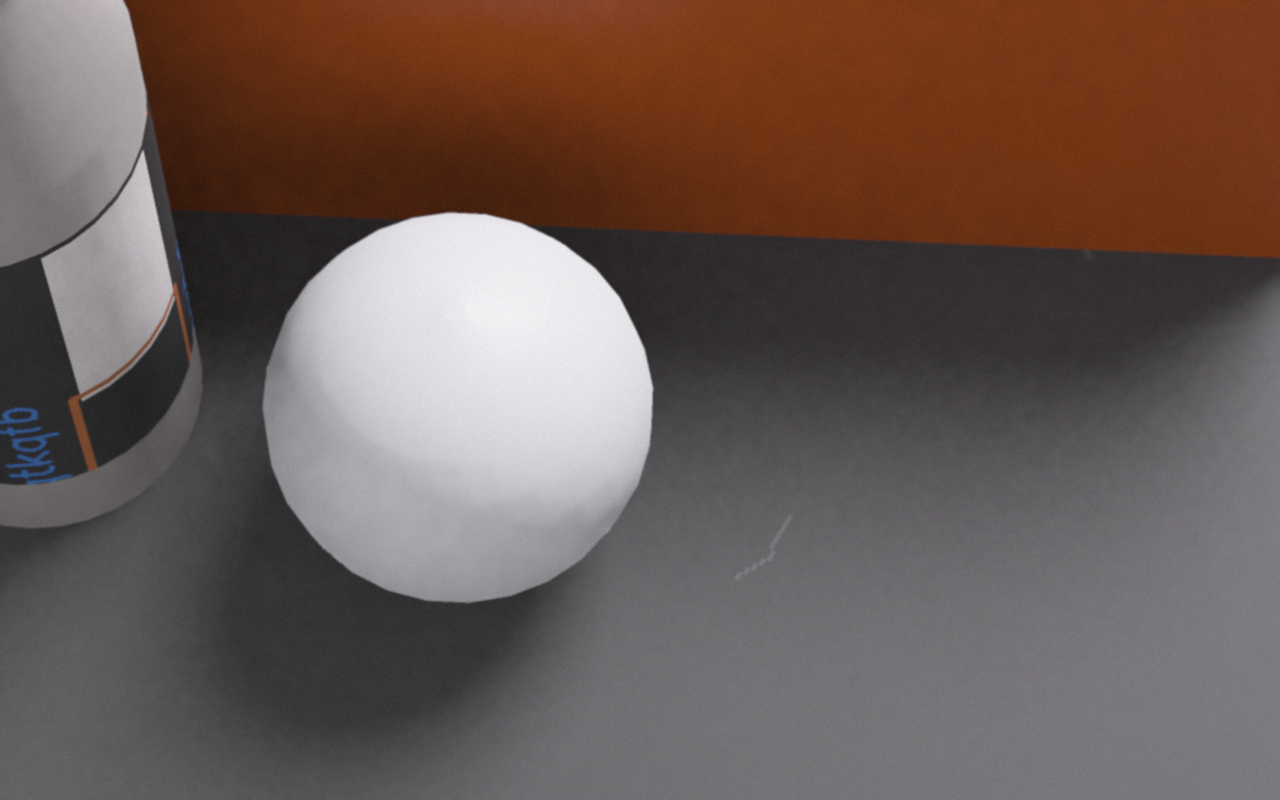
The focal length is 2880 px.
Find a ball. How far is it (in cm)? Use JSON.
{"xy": [458, 408], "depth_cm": 39.4}
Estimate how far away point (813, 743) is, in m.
0.430
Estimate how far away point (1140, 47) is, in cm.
42.2
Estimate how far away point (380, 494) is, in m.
0.398
